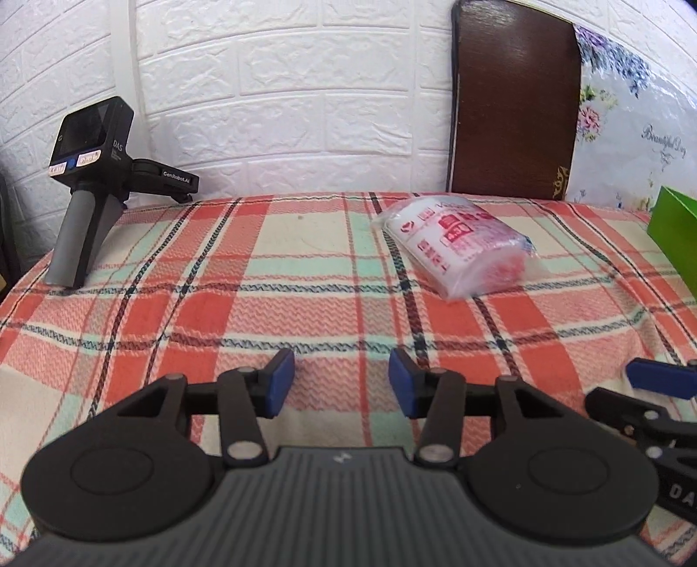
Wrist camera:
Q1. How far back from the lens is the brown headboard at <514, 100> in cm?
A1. 29 cm

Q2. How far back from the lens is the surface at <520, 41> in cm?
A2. 25 cm

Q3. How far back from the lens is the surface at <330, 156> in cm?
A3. 36 cm

